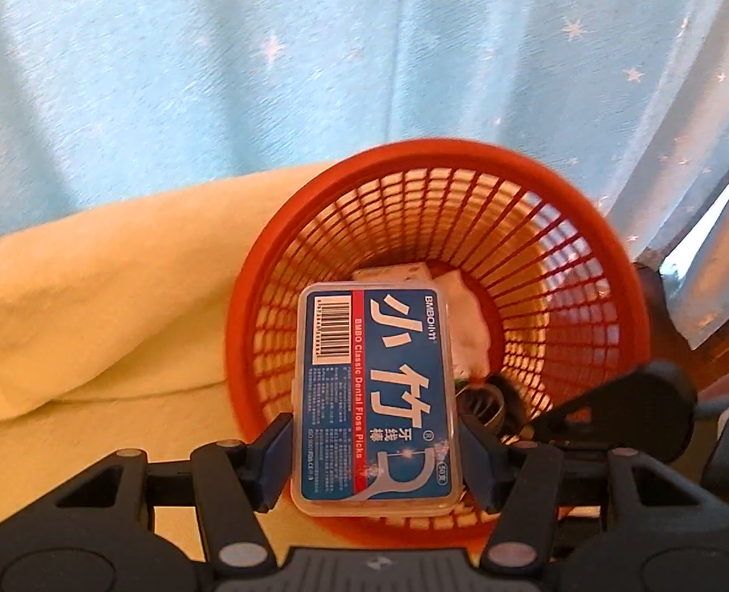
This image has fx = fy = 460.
Find the depth of point (357, 157). Measure in centimeters.
Answer: 19.7 centimetres
how far away is point (82, 465) from the camera in this shot
Measure in centimeters.
Answer: 31.4 centimetres
Pick the nearer of point (43, 479) and point (90, 8).
Answer: point (90, 8)
does the camera sit more than 80 centimetres from point (230, 131)
Answer yes or no.
Answer: no
How far does point (274, 16) lie from the point of view of this shot? Measure in centimeters.
Answer: 28.5 centimetres
distance from camera to point (232, 206)? Measure in centimeters.
Answer: 26.9 centimetres
